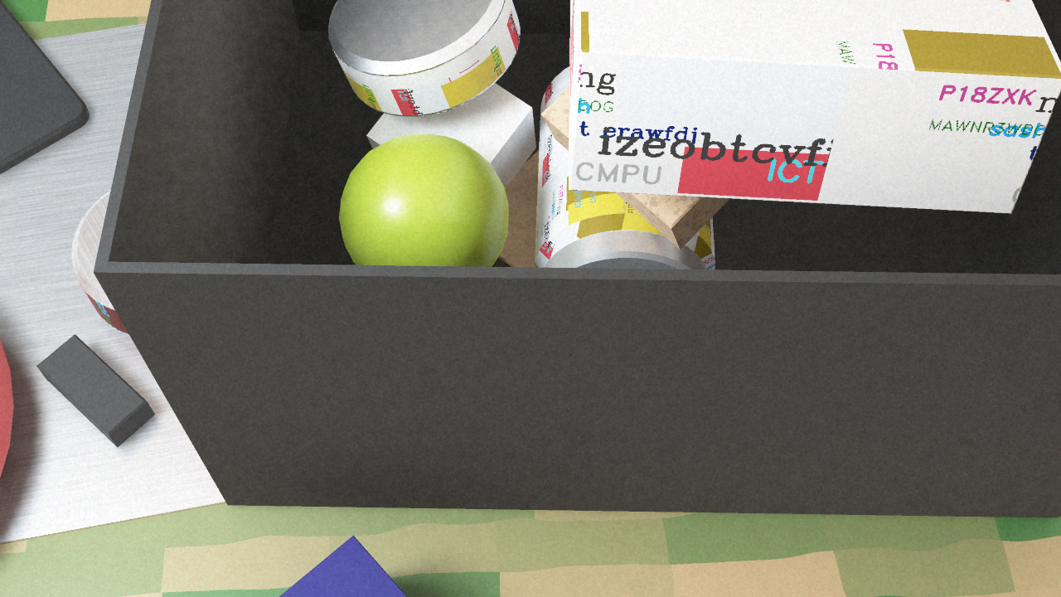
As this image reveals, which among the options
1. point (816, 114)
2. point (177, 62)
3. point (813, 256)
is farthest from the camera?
point (813, 256)

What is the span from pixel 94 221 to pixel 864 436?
0.40m

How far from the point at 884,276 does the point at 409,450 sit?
227mm

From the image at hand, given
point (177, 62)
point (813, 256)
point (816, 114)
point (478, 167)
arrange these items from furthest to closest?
point (813, 256)
point (478, 167)
point (177, 62)
point (816, 114)

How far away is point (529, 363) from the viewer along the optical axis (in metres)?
0.49

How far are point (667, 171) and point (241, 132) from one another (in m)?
0.24

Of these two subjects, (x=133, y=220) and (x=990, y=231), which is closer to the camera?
(x=133, y=220)

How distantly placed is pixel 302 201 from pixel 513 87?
5.50 inches

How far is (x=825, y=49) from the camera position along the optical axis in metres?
0.45

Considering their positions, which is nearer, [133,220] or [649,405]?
[133,220]

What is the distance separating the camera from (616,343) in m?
0.47

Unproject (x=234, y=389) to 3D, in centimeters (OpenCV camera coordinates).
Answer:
(-11.7, 3.6, 51.1)

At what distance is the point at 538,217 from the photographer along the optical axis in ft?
1.96

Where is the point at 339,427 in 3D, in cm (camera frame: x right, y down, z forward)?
(-8.0, 5.4, 54.2)

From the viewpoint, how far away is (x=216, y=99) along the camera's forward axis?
1.892 ft

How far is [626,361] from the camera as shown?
0.48m

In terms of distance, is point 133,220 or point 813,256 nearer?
point 133,220

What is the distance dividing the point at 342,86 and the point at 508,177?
0.490ft

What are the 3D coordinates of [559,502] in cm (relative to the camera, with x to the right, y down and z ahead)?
(1.4, 9.7, 61.4)

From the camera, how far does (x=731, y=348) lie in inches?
18.66

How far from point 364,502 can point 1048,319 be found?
0.32 m

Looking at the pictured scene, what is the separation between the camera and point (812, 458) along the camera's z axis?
563 millimetres

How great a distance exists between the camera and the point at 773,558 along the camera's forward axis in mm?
614
